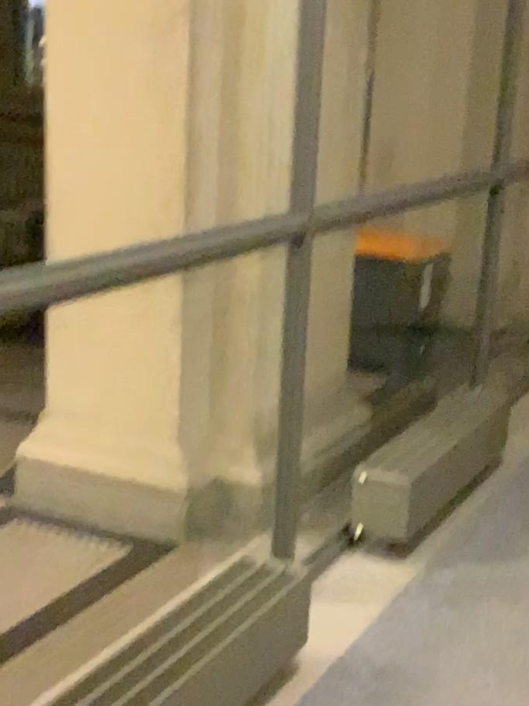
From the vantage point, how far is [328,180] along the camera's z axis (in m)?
4.67

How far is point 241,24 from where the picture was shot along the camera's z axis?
3917mm

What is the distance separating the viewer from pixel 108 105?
3981mm

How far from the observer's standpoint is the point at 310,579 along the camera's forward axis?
378cm

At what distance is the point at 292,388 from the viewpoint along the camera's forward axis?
3495 millimetres

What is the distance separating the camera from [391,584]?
400 centimetres

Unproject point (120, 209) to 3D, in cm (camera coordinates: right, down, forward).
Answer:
(-47, -47, 407)

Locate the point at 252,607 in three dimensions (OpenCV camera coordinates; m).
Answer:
(-0.03, 0.65, 3.13)

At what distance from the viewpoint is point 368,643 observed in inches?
141

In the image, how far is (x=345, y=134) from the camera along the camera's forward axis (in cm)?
473

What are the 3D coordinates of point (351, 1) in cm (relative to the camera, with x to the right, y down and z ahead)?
(33, -133, 465)

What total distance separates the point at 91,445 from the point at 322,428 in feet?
3.08

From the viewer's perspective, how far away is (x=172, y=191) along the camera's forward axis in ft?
13.3
